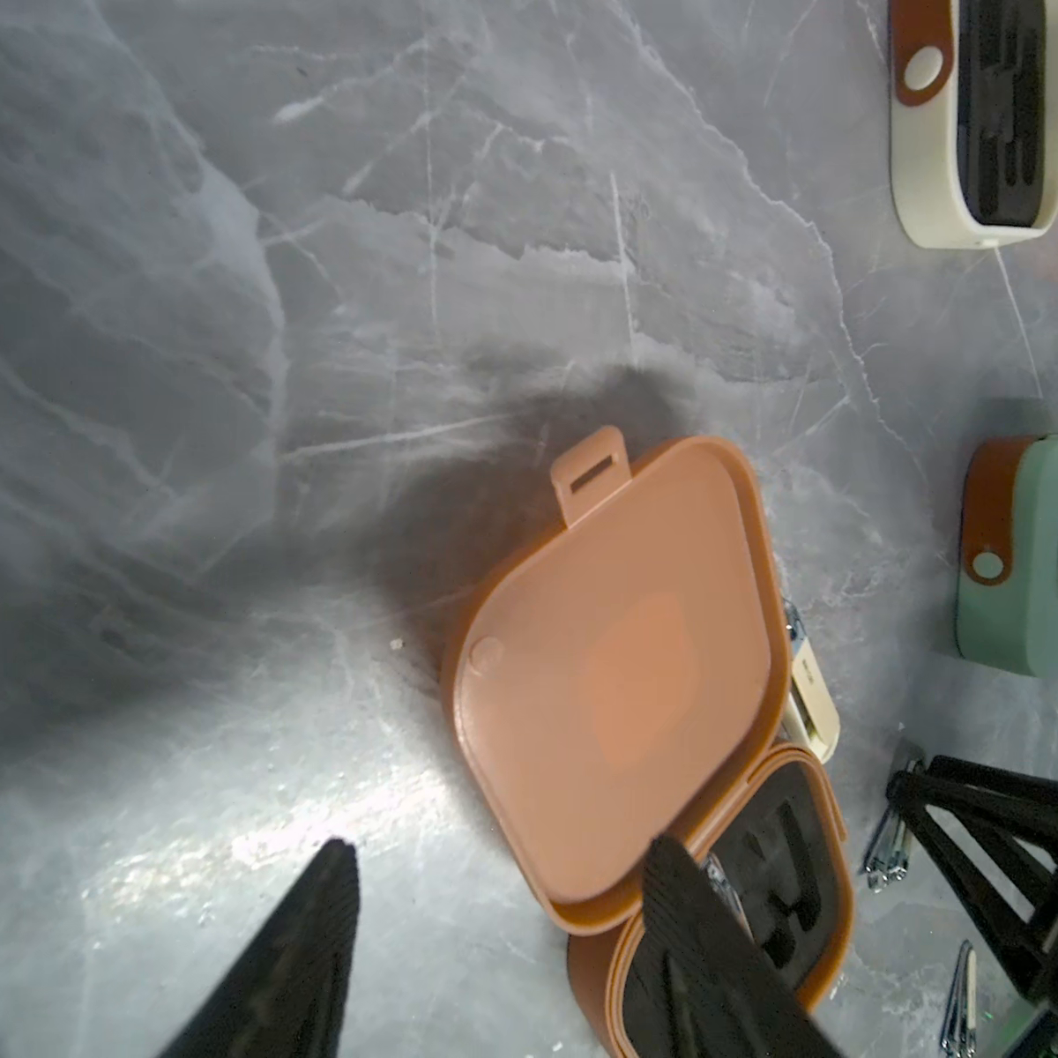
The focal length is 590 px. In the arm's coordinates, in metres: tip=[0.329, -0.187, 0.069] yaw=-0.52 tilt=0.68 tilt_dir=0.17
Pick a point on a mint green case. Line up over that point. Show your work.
Mint green case: pixel (1030, 622)
Where the gripper would land: (391, 745)
Gap right in the picture: about 0.298 m
Gap up in the picture: about 0.000 m
Picture right, in the arm's axes = (cos(yaw), sin(yaw)) = (cos(-0.52), sin(-0.52)) = (0.868, -0.497)
Picture up, in the arm's axes = (-sin(yaw), cos(yaw)) = (0.497, 0.868)
Move = gap right * picture right + gap up * picture up = 0.298 * (0.868, -0.497) + 0.000 * (0.497, 0.868) = (0.259, -0.148) m
Target = tip + move = (0.329, -0.187) + (0.259, -0.148) = (0.588, -0.335) m
Distance to move = sqrt(0.259^2 + (-0.148)^2) = 0.298 m
Lined up before moving (within 0.02 m)? 0.298 >= 0.02, so no
